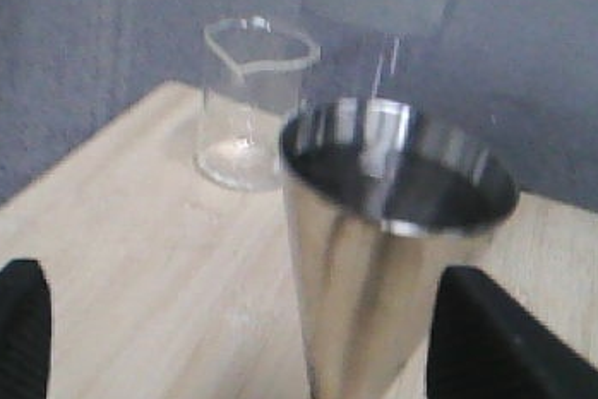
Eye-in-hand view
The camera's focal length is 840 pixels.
From the camera, how far is the steel jigger at (396, 196)? Give it in millimeters. Just the number.
178
side-to-side offset of the steel jigger at (396, 196) from fingertips
Give it in millimeters. Just the number. Use signs: + is left.
-33
